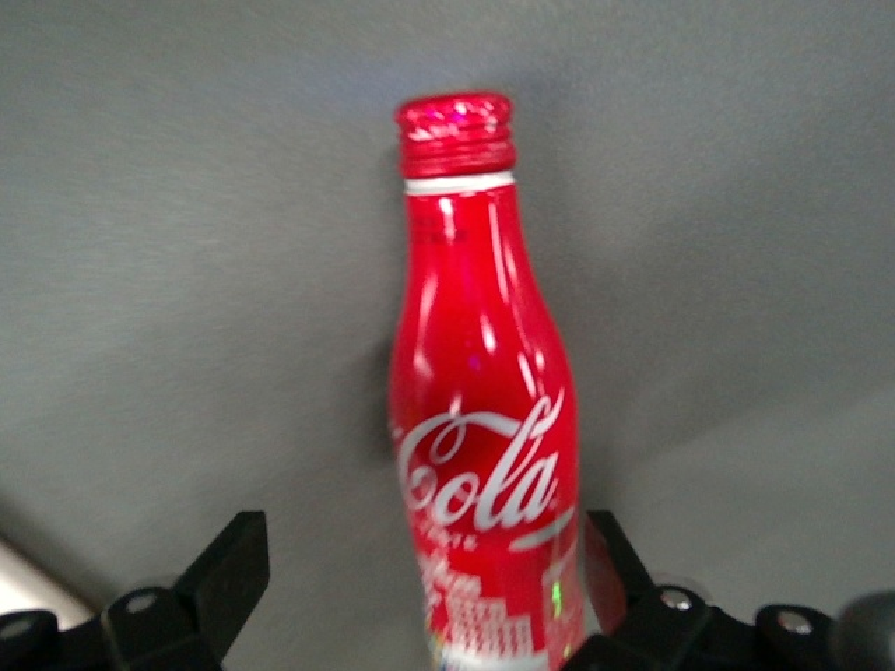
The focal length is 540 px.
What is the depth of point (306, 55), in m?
0.134
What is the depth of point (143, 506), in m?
0.171
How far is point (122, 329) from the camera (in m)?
0.153
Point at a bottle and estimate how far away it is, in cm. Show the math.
Location: (483, 420)
Edge pixels: (389, 386), (572, 379)
Size in pixels = √((572 - 389)² + (386 - 379)²) = 183 px
Real size ≈ 4.8 cm
Depth = focal length · real size / size in pixels = 540 · 4.8 / 183 = 14.2 cm
